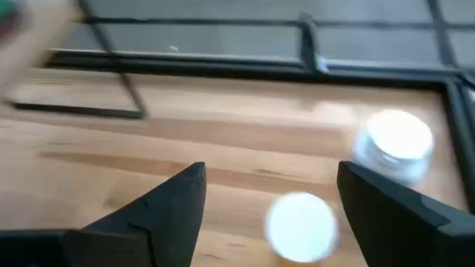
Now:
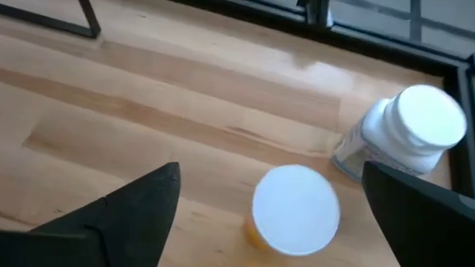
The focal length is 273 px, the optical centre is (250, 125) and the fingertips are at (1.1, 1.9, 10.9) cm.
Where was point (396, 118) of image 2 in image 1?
[371, 142]
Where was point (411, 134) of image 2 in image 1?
[384, 153]
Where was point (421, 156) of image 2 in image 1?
[401, 171]
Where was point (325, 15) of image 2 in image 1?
[316, 64]
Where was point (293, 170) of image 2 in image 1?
[296, 196]
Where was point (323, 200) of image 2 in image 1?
[320, 216]
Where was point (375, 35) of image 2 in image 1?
[367, 69]
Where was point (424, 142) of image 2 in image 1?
[396, 158]
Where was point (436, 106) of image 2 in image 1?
[404, 126]
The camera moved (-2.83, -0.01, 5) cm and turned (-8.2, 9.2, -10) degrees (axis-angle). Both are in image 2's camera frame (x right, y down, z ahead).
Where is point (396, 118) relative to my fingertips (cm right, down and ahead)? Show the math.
In image 1: (371, 142)
Lens distortion: small
Corrected for the turn = (371, 142) rotated by (8.2, -9.2, 10) degrees = (320, 119)
Disparity in x = 320 − 396 = -76 px
Pixels from centre = 320 − 250 = 70 px
Depth = (focal length × move right − pixels from centre × move ahead) / disparity = (273 × (-2.83) − 70 × 5) / (-76) = (-772.59 − 350) / (-76) = -1122.59 / (-76) = 14.8 cm
Right of the camera = (x − centre x) × depth / focal length = (396 − 250) × 14.8 / 273 = 7.9 cm
Down from the camera = (y − centre y) × depth / focal length = (118 − 125) × 14.8 / 273 = -0.4 cm
Offset = (right, down, depth) − fingertips = (7.9, -0.4, 14.8) − (1.1, 1.9, 10.9) = (6.8, -2.3, 3.9) cm
Would closing now pinch that exact spot? no
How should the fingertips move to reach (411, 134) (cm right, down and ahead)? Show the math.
In image 1: (384, 153)
Lens distortion: small
Corrected for the turn = (384, 153) rotated by (8.2, -9.2, 10) degrees = (329, 131)
Disparity in x = 329 − 411 = -82 px
Pixels from centre = 329 − 250 = 79 px
Depth = (focal length × move right − pixels from centre × move ahead) / disparity = (273 × (-2.83) − 79 × 5) / (-82) = (-772.59 − 395) / (-82) = -1167.59 / (-82) = 14.2 cm
Right of the camera = (x − centre x) × depth / focal length = (411 − 250) × 14.2 / 273 = 8.4 cm
Down from the camera = (y − centre y) × depth / focal length = (134 − 125) × 14.2 / 273 = 0.5 cm
Offset = (right, down, depth) − fingertips = (8.4, 0.5, 14.2) − (1.1, 1.9, 10.9) = (7.3, -1.4, 3.3) cm
Would closing now pinch that exact spot? no
